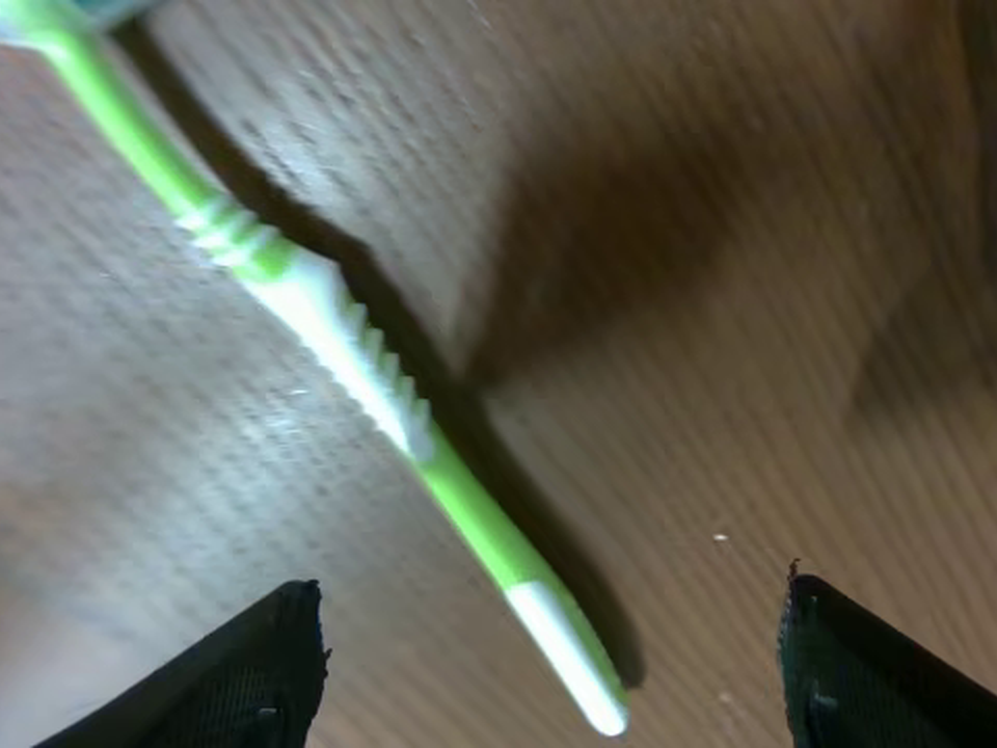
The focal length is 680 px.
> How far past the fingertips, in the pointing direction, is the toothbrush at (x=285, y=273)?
3.3 centimetres forward.
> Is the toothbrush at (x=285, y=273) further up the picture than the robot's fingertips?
Yes.
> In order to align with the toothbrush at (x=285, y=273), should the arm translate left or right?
Going by the photo, left.
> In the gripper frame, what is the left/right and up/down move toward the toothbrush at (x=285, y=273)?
It's 3.9 centimetres left and 4.0 centimetres up in the gripper's frame.
